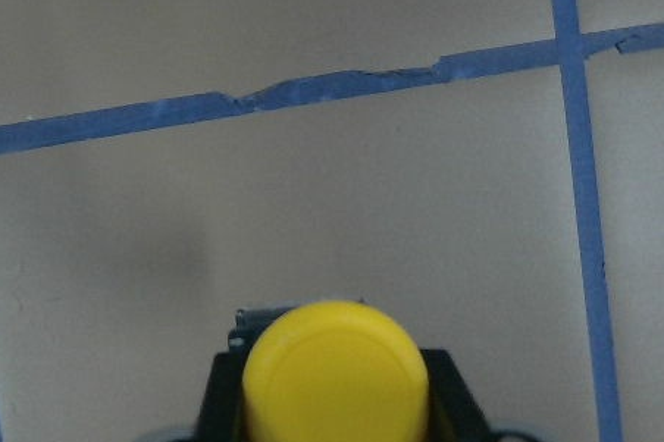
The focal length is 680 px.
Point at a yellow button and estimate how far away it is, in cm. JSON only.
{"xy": [337, 382], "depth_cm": 13.9}
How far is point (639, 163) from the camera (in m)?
0.27
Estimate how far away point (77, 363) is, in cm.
25.1
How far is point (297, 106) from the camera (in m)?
0.25
